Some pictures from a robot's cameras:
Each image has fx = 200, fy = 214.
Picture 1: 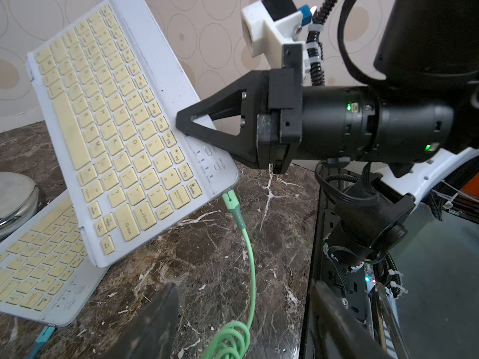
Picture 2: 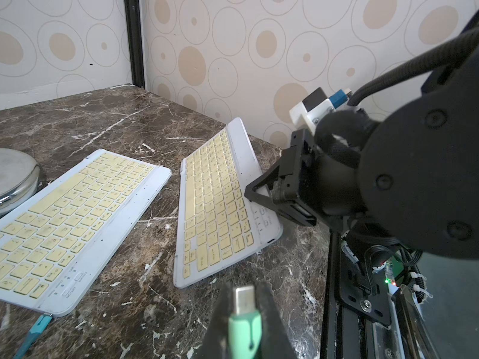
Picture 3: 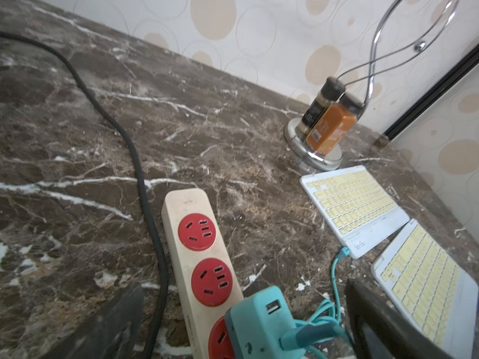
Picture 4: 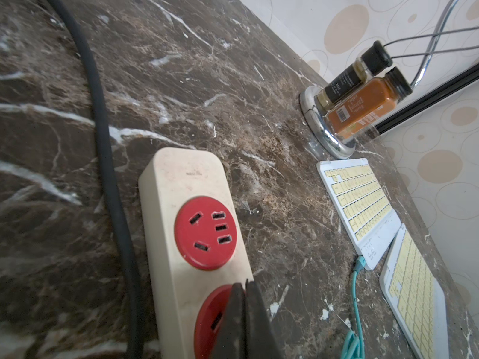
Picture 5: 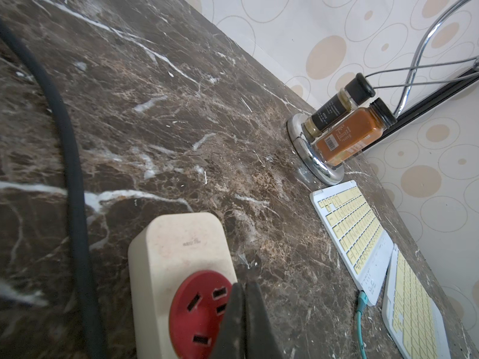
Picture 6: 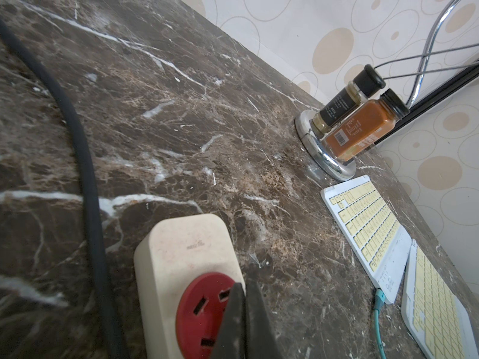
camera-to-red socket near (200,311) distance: 8.7 cm
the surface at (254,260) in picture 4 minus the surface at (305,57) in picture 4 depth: -37.0 cm
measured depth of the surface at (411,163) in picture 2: 7.6 cm
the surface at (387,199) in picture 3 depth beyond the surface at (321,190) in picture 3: 8.0 cm
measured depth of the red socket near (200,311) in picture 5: 8.8 cm
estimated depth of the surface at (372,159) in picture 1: 15.6 cm
